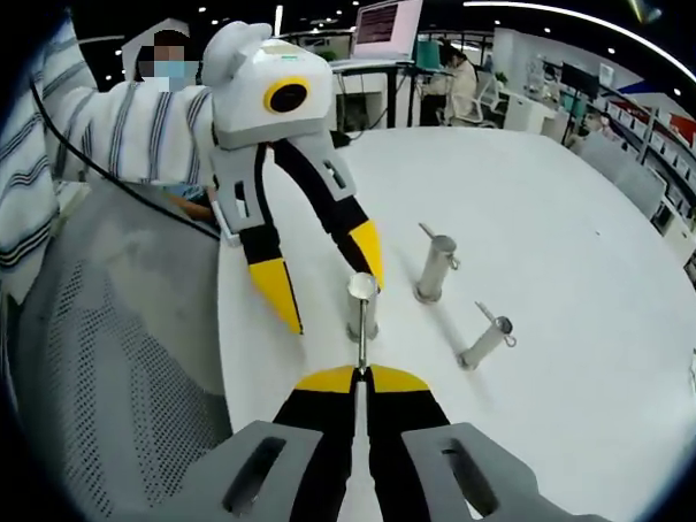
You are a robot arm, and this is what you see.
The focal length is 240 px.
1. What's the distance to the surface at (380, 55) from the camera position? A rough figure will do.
It's about 55 cm away.
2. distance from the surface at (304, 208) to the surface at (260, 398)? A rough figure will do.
Roughly 23 cm.
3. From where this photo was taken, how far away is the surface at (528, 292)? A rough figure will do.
Approximately 20 cm.
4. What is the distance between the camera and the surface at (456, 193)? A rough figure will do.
Looks like 32 cm.
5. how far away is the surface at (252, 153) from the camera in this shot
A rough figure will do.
Depth: 14 cm.
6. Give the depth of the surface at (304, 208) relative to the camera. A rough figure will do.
The depth is 31 cm.
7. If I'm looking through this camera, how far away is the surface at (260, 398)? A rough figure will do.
15 cm or so.
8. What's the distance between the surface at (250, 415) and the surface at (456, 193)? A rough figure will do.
Around 37 cm.
